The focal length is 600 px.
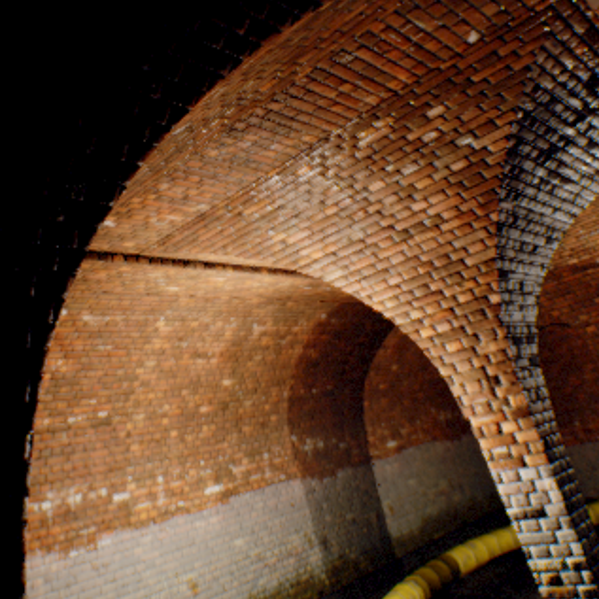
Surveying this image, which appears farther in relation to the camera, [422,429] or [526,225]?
[422,429]

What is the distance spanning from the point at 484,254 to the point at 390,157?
1.19 m

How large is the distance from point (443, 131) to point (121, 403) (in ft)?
18.0

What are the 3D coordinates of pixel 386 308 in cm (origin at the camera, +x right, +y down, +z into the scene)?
(76, 5, 599)

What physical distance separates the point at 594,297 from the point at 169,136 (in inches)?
310

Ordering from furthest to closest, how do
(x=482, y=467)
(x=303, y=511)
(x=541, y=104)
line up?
(x=482, y=467), (x=303, y=511), (x=541, y=104)

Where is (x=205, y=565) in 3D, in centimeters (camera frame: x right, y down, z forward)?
(-135, 351, 876)

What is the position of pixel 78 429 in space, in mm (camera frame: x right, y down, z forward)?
(-2779, 1603, 7539)

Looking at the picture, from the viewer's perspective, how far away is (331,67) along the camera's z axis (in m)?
3.65

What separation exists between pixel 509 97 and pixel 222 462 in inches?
273

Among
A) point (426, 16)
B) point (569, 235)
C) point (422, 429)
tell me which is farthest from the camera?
point (422, 429)

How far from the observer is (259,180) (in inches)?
196

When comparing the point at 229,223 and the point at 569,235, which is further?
the point at 569,235

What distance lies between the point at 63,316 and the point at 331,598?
6.40m

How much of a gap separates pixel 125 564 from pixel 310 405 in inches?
176

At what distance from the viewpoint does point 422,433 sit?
14.3 meters

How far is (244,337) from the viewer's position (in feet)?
30.9

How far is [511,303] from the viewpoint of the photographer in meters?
5.71

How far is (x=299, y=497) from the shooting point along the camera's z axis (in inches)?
419

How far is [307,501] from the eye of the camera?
1075 centimetres

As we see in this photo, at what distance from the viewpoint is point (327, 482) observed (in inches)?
446

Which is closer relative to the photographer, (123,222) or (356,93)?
(356,93)

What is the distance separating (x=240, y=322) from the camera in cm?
907
